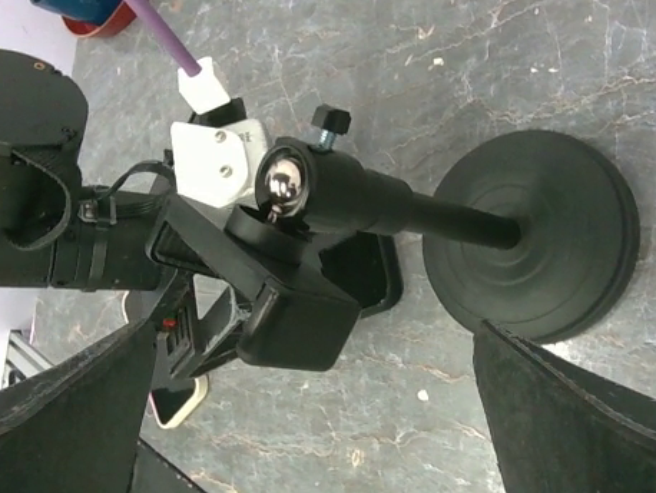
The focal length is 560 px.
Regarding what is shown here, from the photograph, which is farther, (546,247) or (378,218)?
(546,247)

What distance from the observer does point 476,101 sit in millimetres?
328

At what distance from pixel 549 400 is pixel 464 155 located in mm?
228

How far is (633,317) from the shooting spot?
0.849ft

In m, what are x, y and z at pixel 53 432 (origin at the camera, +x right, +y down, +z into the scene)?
(-0.046, 0.031, 0.092)

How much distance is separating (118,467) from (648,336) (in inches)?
9.19

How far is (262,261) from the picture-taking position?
0.158 m

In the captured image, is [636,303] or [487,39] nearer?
[636,303]

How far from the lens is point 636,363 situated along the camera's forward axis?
0.839 feet

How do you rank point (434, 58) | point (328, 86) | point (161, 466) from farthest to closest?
point (161, 466) > point (328, 86) > point (434, 58)

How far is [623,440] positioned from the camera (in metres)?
0.077

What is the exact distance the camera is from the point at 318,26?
0.428 meters

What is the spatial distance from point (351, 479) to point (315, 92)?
27.5 centimetres

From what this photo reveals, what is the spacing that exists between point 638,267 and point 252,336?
199mm

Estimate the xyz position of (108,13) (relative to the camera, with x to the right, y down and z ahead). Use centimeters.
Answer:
(-25.7, -27.2, 65.3)

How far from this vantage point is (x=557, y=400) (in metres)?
0.097

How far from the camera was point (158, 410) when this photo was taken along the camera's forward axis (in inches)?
19.88

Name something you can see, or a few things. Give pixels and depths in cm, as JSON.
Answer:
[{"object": "pole holder", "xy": [532, 234], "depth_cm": 27.6}]
